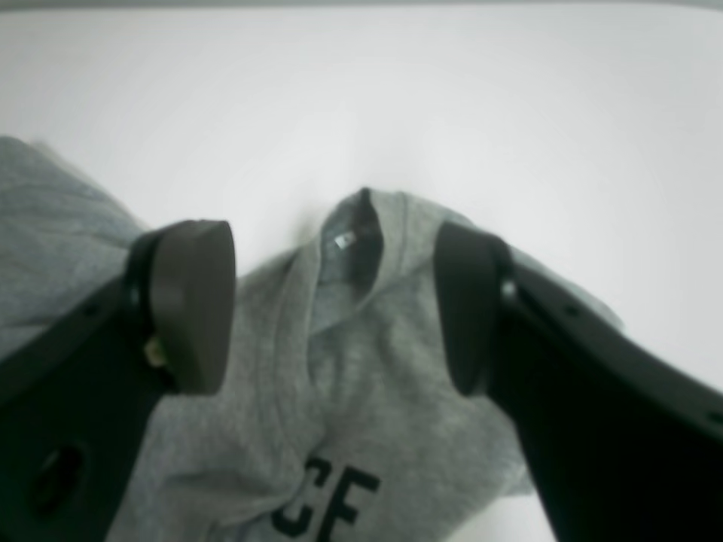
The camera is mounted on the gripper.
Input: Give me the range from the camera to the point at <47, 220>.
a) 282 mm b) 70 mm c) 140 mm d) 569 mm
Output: a)
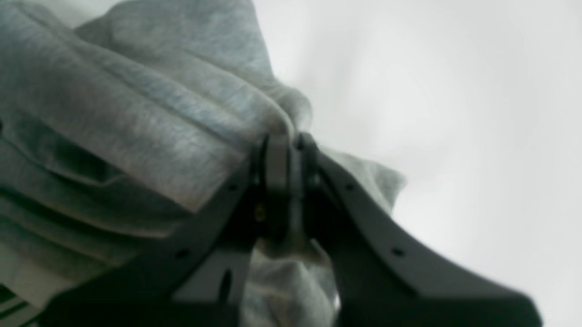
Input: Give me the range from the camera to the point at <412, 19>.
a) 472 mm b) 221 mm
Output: b)
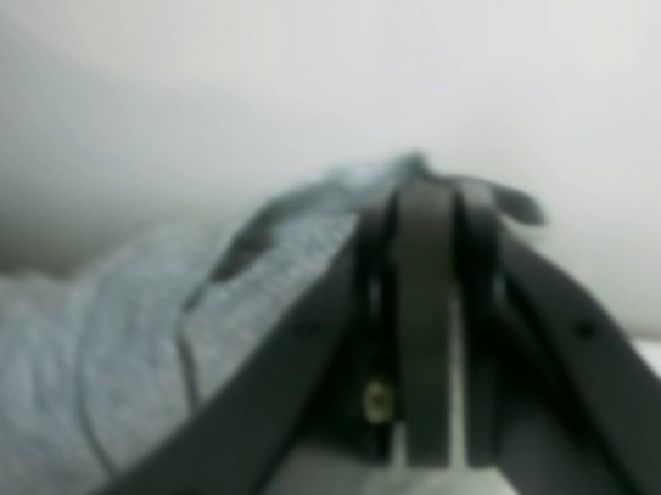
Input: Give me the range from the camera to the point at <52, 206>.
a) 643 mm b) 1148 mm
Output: a)
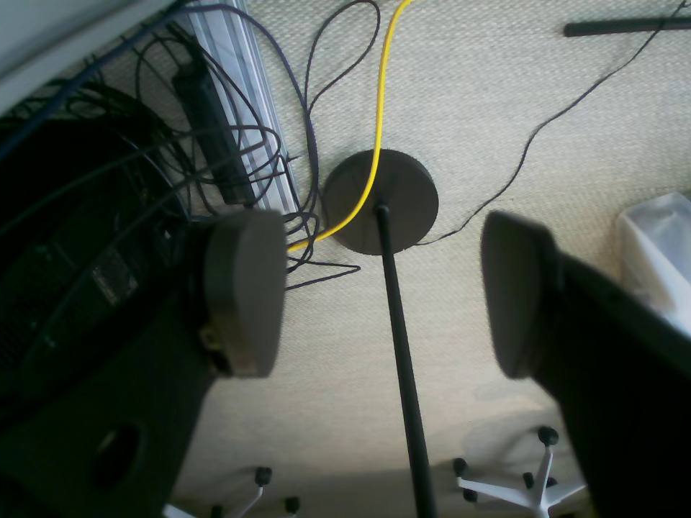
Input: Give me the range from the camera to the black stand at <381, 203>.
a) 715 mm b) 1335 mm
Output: a)
